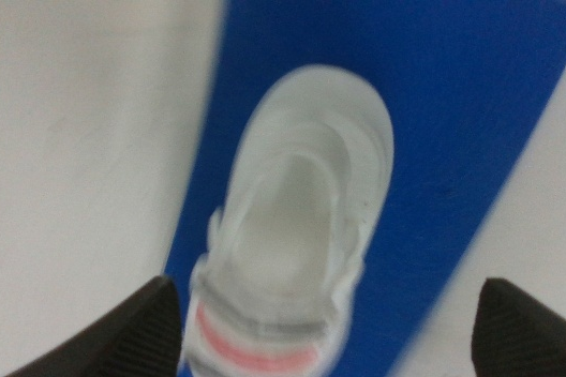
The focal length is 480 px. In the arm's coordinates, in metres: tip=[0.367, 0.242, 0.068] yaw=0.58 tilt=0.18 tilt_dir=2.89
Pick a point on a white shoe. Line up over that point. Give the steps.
White shoe: pixel (277, 274)
Where the gripper would land: (332, 254)
Gap right in the image ~ -0.020 m
Gap up in the image ~ -0.008 m
Image right, in the arm's axes = (cos(yaw), sin(yaw)) = (cos(0.58), sin(0.58)) = (0.836, 0.548)
Image up, in the arm's axes = (-sin(yaw), cos(yaw)) = (-0.548, 0.836)
Move = gap right * image right + gap up * image up = -0.020 * (0.836, 0.548) + (-0.008) * (-0.548, 0.836) = (-0.012, -0.018) m
Goal = tip + move = (0.367, 0.242) + (-0.012, -0.018) = (0.355, 0.224) m
Distance to move = sqrt((-0.012)**2 + (-0.018)**2) = 0.022 m
Lined up before moving (within 0.02 m)? 0.022 >= 0.02, so no
